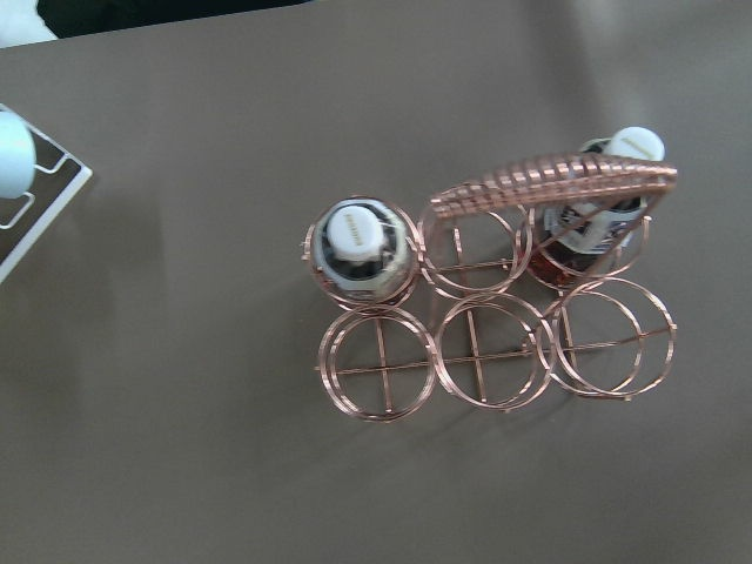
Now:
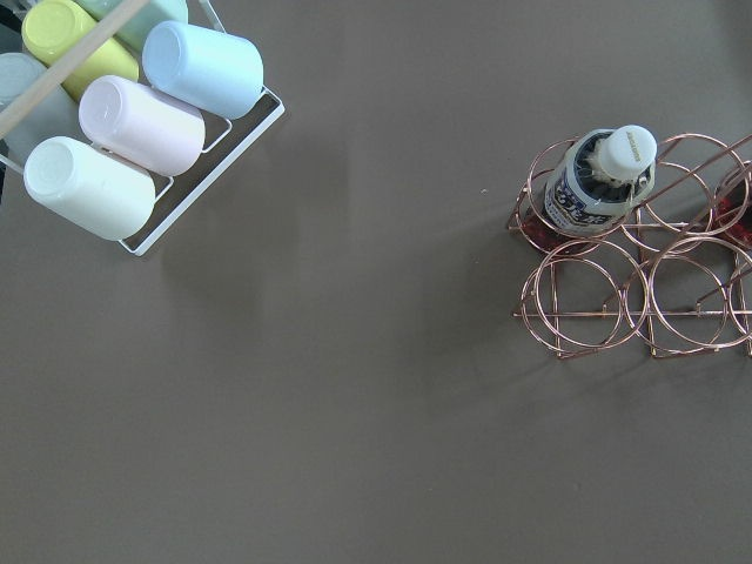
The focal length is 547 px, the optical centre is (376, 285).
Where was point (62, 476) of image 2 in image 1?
out of view
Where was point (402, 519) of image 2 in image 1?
out of view
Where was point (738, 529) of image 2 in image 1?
out of view
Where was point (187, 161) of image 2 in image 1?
out of view
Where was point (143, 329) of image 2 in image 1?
out of view
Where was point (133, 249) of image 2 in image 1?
out of view
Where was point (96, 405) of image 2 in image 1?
out of view
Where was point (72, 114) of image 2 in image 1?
out of view
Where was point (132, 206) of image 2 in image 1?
out of view
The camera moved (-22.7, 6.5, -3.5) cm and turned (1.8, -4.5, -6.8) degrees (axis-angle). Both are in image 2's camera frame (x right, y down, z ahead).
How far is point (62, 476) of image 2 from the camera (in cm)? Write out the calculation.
Match in image 1: out of view, so can't triangulate
Depth by eye ≈ 53.8 cm
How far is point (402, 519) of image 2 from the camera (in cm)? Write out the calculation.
Match in image 1: out of view, so can't triangulate
Depth by eye ≈ 50.4 cm
